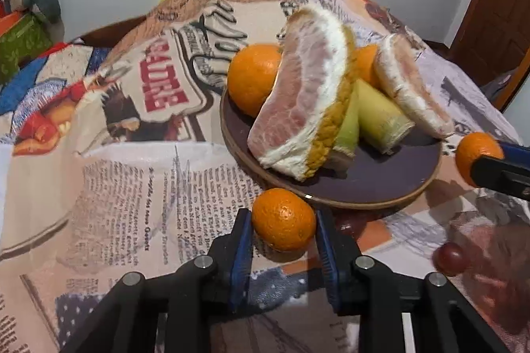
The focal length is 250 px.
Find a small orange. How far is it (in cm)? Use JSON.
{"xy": [284, 220], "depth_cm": 10.7}
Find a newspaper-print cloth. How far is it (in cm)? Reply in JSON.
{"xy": [94, 209], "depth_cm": 12.0}
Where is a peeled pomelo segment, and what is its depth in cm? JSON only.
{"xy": [396, 69], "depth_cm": 17.1}
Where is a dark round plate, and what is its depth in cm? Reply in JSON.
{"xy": [379, 180], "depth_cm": 16.5}
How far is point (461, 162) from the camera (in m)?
0.12
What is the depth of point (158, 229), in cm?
12.3
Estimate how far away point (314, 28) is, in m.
0.14
